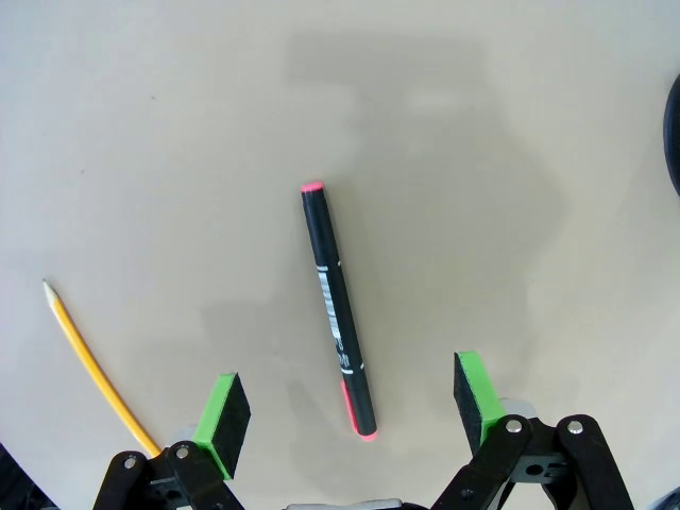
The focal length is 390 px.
(1) Pixel (235, 130) closer than 7 cm to the lens? Yes or no?
Solution: No
(2) Depth-wise, which is further back, pixel (516, 336) or pixel (472, 173)?
Solution: That would be pixel (516, 336).
(3) From the camera, how far is pixel (425, 43)?
Solution: It's about 13.3 cm away.
(4) Pixel (528, 183) — depth?
Solution: That's 14.8 cm.
(5) Pixel (527, 65) is how far from the camera?
Solution: 13.1 cm.
